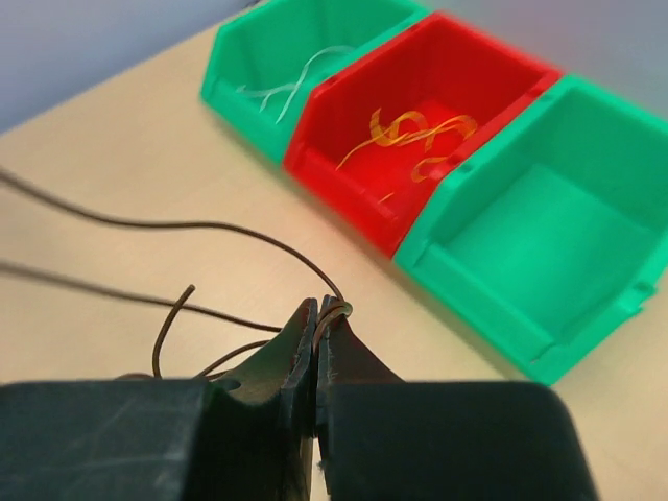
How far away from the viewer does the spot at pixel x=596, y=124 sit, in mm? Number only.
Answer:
288
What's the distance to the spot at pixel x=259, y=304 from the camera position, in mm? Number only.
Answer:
297
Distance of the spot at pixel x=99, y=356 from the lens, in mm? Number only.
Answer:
282
